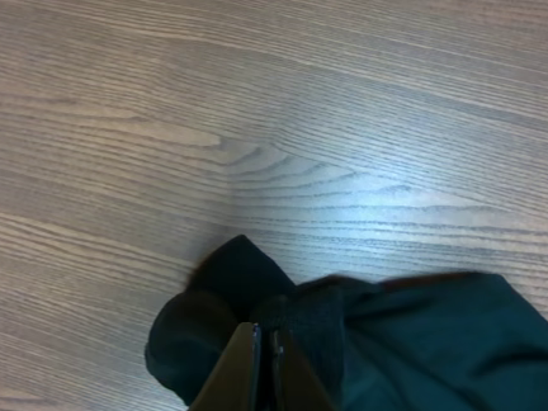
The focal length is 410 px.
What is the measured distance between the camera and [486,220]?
393 mm

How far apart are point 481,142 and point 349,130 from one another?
5.00 inches

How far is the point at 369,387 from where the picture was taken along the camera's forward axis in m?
0.378

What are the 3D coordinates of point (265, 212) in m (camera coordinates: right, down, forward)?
(-0.008, 0.007, 0.394)

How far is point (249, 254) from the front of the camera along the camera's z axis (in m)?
0.390

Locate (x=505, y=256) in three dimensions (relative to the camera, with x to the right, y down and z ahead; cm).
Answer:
(21.9, 4.9, 39.2)

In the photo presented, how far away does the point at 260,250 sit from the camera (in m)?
0.393

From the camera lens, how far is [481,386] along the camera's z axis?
1.227 feet

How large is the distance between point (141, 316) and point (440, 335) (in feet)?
0.912

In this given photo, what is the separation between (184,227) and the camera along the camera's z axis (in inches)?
15.48

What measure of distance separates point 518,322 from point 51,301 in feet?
1.428

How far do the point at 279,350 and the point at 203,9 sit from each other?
1.295 ft

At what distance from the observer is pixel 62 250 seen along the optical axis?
0.393 meters

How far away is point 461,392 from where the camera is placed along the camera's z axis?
0.379 m

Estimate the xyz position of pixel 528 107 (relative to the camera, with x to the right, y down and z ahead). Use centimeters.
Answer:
(24.5, -9.5, 39.6)

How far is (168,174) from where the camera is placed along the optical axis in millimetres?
395

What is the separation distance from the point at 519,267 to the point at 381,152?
0.557ft

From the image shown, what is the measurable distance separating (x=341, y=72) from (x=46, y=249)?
332 millimetres
